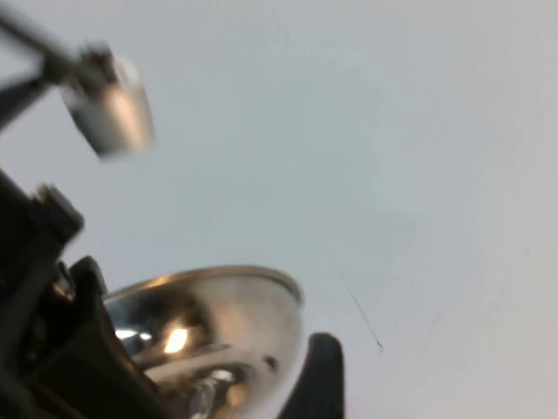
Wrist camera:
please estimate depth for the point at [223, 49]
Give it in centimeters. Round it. about 58 cm
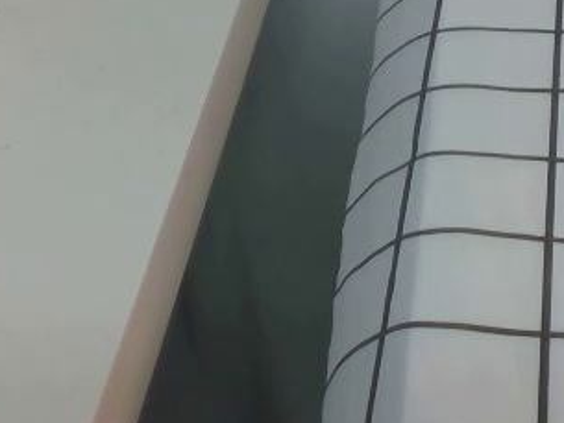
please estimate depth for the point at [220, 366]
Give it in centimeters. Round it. about 83 cm
